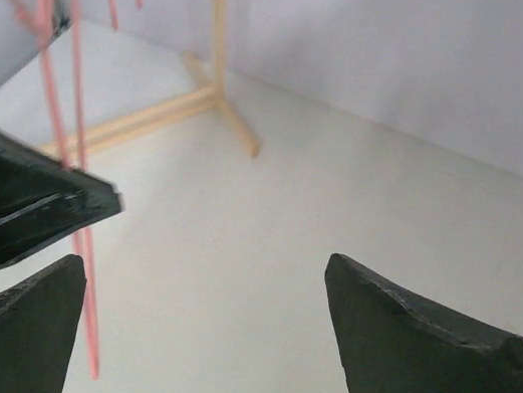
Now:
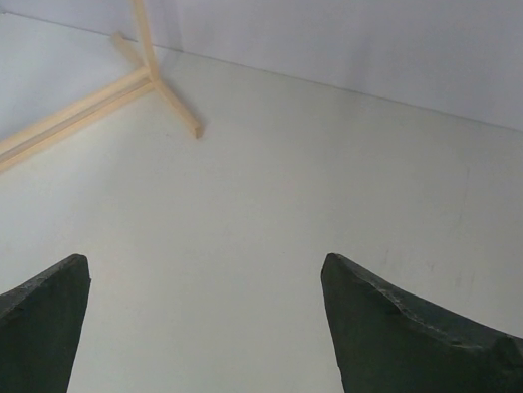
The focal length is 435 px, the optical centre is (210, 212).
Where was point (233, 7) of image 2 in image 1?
[303, 42]
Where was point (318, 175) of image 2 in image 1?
[364, 207]
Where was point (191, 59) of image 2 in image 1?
[253, 84]
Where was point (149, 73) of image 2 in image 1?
[215, 92]
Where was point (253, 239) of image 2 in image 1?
[296, 258]
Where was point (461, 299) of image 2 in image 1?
hidden
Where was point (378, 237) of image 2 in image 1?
[416, 274]
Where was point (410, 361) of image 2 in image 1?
on the gripper
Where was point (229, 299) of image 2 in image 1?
[268, 310]
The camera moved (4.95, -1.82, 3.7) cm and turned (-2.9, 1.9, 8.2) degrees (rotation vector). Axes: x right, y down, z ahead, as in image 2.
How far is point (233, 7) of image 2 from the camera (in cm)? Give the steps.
In image 1: (303, 42)
Lens distortion: small
With the camera's turn undone = (303, 42) rotated by (2.9, -1.9, -8.2) degrees = (263, 6)
Disparity in x = 263 - 233 = 30 px
Pixels from centre = 263 - 210 = 53 px
Depth = (focal length · move right - pixels from centre · move ahead) / disparity = (435 · 4.95 - 53 · 3.7) / 30 = (2153.25 - 196.1) / 30 = 1957.15 / 30 = 65.2 cm
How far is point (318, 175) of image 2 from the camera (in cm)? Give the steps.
In image 1: (364, 207)
Lens distortion: small
With the camera's turn undone = (364, 207) rotated by (2.9, -1.9, -8.2) degrees = (345, 164)
Disparity in x = 345 - 318 = 27 px
Pixels from centre = 345 - 210 = 135 px
Depth = (focal length · move right - pixels from centre · move ahead) / disparity = (435 · 4.95 - 135 · 3.7) / 27 = (2153.25 - 499.5) / 27 = 1653.75 / 27 = 61.2 cm
